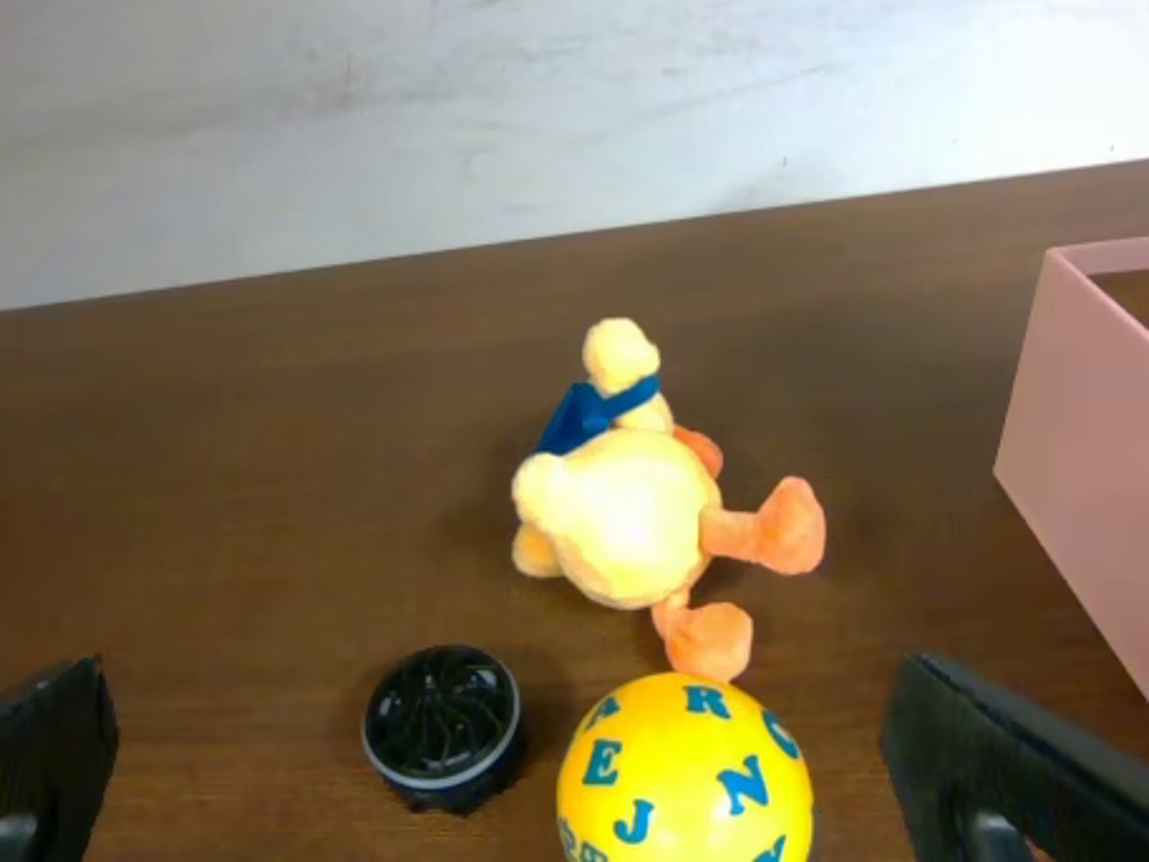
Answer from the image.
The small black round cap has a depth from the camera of 26.0 cm.
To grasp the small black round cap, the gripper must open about 5.1 cm.
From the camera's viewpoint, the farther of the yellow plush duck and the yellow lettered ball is the yellow plush duck.
